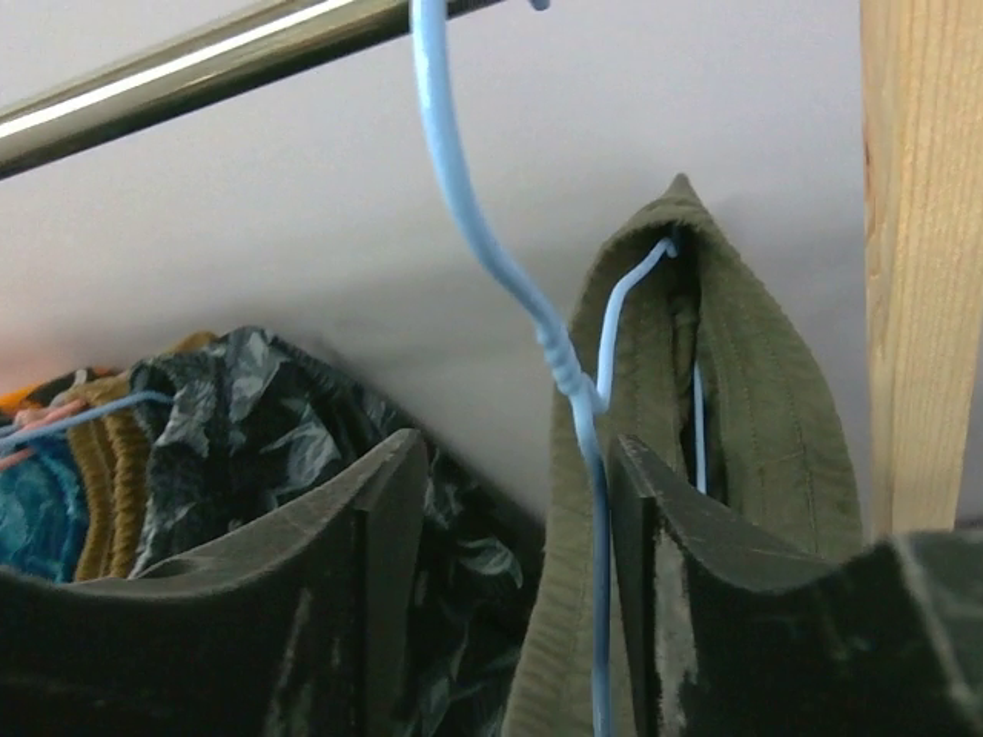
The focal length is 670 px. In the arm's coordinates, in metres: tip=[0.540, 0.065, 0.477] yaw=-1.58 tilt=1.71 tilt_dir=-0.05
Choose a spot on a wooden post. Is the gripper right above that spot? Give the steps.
Wooden post: pixel (940, 45)
Spot straight below the gripper: (517, 448)
Error right in the picture ≈ 0.076 m
Error up in the picture ≈ -0.020 m, after correcting for the viewing angle (in raw pixels, the point is above the landing spot)
Picture right, in the arm's axes = (cos(yaw), sin(yaw)) = (cos(-1.58), sin(-1.58)) = (-0.009, -1.000)
Picture up, in the arm's axes = (-sin(yaw), cos(yaw)) = (1.000, -0.009)
Move = error right × picture right + error up × picture up = 0.076 × (-0.009, -1.000) + (-0.020) × (1.000, -0.009) = (-0.021, -0.076) m
Goal = tip + move = (0.540, 0.065) + (-0.021, -0.076) = (0.519, -0.011) m
Distance to move = √((-0.021)² + (-0.076)²) = 0.079 m
Lined up (within 0.02 m)? 0.079 ≥ 0.02, so no
